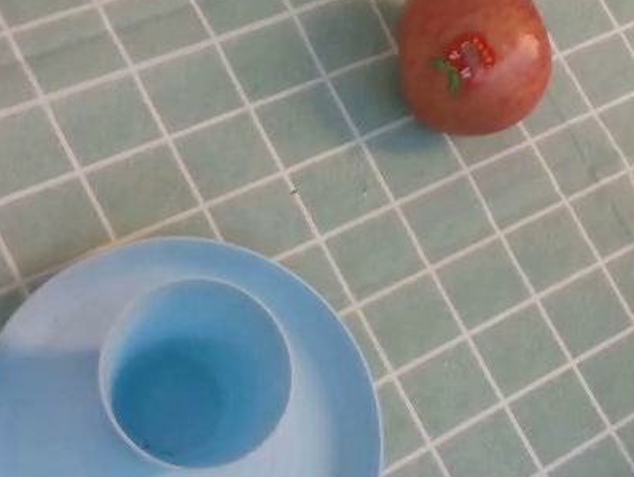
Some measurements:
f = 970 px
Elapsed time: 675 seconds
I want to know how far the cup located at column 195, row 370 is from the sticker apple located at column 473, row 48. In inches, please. 7.9 in
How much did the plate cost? Can't tell from the photo.
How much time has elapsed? The elapsed time is 675 seconds.
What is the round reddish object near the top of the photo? It looks like an apple with a small sticker on it.
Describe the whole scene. A light blue cup sits on a matching blue plate at the lower left of a green tiled surface with pale lines. A red fruit with a colorful sticker rests near the top, away from the plate.
